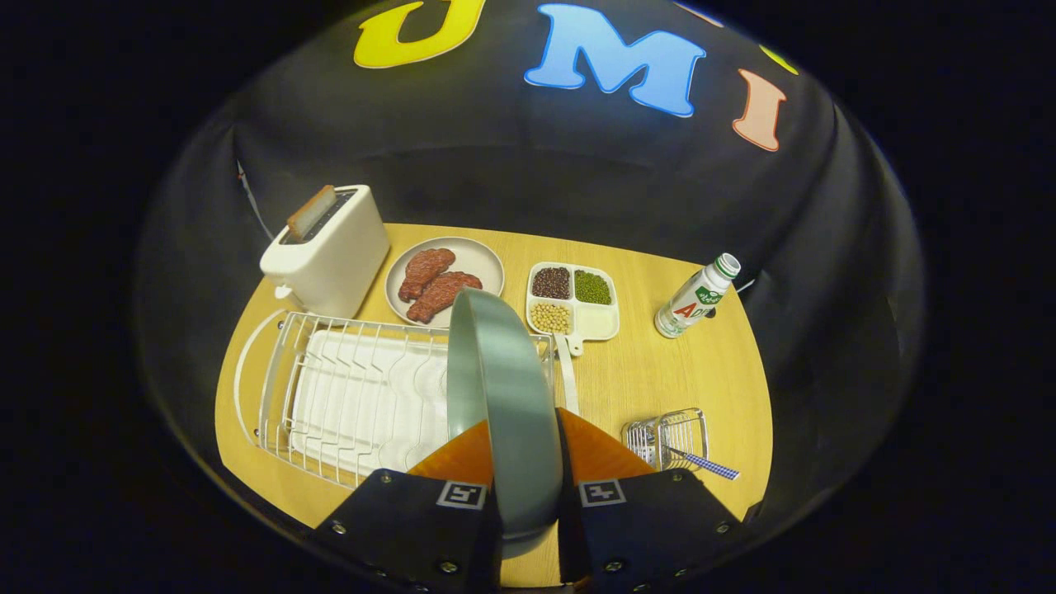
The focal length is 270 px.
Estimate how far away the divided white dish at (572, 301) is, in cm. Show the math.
True size ≈ 15.9 cm
Opposite edges: (525, 304), (619, 315)
Apparent size = sqrt((619 - 525)^2 + (315 - 304)^2) = 95 px
Distance = focal length * true size / apparent size = 270 * 15.9 / 95 = 45.2 cm
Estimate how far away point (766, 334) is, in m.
0.676
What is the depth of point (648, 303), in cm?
49.0
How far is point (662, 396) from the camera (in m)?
0.376
